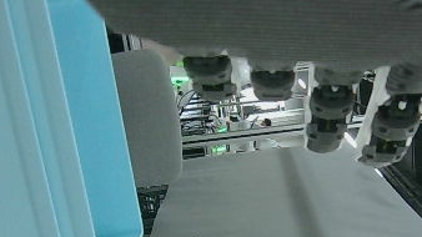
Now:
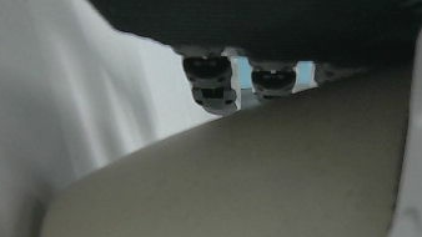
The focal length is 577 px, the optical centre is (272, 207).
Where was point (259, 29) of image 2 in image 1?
on the gripper
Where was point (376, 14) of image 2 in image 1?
on the gripper
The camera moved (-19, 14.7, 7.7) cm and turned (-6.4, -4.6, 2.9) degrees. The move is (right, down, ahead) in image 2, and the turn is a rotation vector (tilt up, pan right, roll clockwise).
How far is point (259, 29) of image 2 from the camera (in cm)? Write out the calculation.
Same point in image 1: it moves with the camera, so can't triangulate
Depth by eye ~ 10.2 cm
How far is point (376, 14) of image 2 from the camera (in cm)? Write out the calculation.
Same point in image 1: it moves with the camera, so can't triangulate
Depth by eye ~ 9.6 cm
